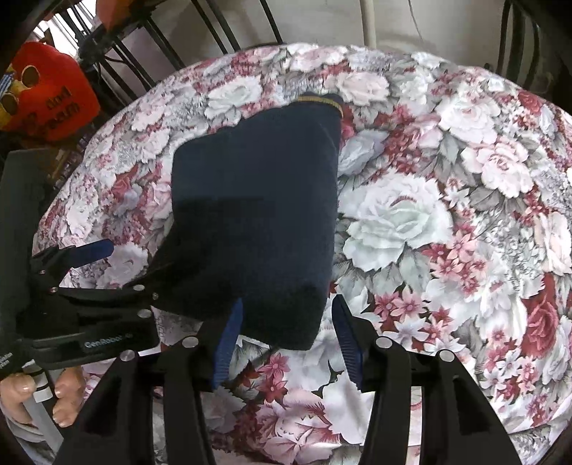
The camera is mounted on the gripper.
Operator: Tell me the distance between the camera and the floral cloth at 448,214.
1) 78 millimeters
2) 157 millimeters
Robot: 2) 157 millimeters
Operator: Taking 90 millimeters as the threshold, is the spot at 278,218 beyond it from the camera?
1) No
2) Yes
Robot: 2) Yes
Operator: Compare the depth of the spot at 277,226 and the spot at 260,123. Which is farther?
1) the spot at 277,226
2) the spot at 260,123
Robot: 2) the spot at 260,123
